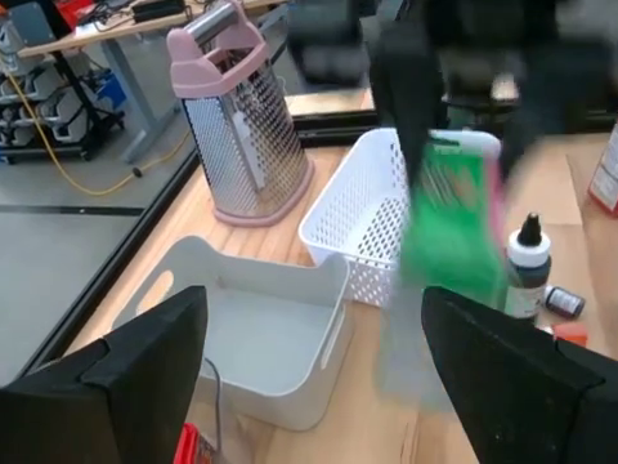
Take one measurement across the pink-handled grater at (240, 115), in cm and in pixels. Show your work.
Real size: about 12.4 cm
Edge pixels: (193, 134), (283, 99)
Size in pixels = sqrt((283 - 193)^2 + (134 - 99)^2) = 97 px
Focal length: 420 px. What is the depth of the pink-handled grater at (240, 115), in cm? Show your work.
Depth = focal length * real size / size in pixels = 420 * 12.4 / 97 = 53.7 cm
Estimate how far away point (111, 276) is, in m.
0.54
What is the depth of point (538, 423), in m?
0.07
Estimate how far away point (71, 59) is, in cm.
278.9
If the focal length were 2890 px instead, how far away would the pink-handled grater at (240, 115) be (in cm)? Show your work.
Depth = focal length * real size / size in pixels = 2890 * 12.4 / 97 = 369.4 cm
